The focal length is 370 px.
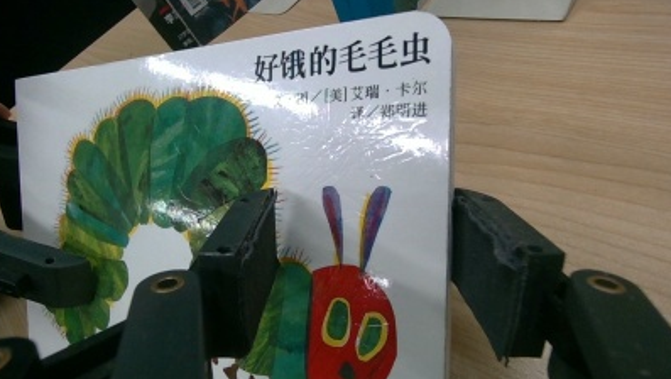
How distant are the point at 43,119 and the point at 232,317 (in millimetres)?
155

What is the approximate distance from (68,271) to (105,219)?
0.02 meters

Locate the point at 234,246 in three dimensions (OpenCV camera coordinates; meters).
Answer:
(-0.019, 0.010, 0.067)

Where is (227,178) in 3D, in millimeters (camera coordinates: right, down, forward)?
(-30, -3, 103)

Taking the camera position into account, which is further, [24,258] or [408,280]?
[24,258]

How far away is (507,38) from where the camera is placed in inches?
7.93

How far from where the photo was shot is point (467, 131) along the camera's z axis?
0.17 m

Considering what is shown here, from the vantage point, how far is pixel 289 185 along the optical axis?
3.74 inches

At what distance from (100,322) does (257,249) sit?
0.10 metres

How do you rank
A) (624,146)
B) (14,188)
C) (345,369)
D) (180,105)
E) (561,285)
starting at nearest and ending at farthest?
(561,285)
(345,369)
(180,105)
(624,146)
(14,188)

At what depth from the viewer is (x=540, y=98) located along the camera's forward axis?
17.0 centimetres

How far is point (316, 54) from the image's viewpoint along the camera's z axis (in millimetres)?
96

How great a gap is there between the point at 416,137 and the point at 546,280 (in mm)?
39

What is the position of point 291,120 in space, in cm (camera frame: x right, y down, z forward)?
(-1.2, -1.8, 9.7)

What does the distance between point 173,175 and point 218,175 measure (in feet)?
0.07

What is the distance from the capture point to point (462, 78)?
195mm

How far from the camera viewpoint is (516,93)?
0.18 meters

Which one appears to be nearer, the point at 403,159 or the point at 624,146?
the point at 403,159

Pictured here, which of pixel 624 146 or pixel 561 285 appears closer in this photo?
pixel 561 285

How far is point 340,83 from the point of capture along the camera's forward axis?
0.304ft

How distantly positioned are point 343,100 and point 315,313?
5.4 centimetres

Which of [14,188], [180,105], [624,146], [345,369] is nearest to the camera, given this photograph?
[345,369]

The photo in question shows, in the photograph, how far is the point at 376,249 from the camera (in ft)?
0.28
